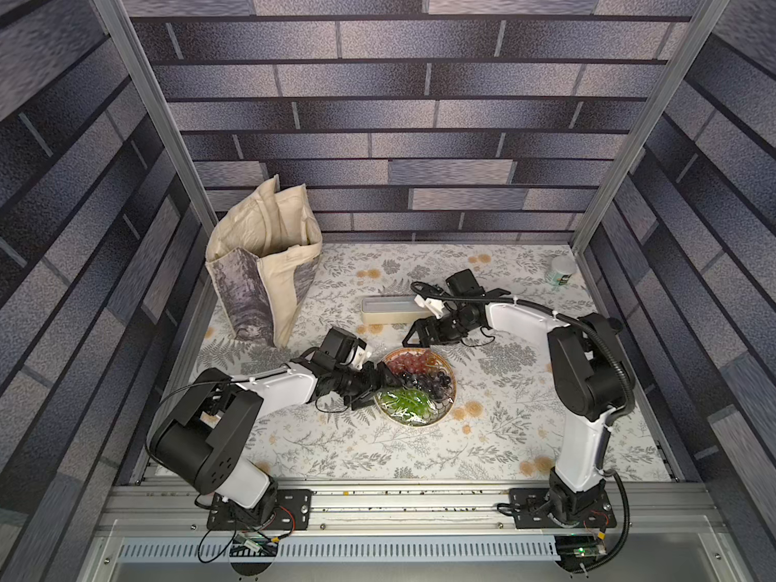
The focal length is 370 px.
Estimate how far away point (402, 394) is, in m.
0.882
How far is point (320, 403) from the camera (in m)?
0.901
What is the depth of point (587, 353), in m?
0.527
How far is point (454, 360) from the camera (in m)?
0.977
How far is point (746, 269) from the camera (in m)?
0.687
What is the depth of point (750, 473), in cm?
68.4
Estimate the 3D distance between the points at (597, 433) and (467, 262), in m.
0.690
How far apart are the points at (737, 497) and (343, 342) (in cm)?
80.9
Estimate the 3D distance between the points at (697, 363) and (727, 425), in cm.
12.6
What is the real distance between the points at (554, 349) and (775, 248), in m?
0.456
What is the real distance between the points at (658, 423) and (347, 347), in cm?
79.7
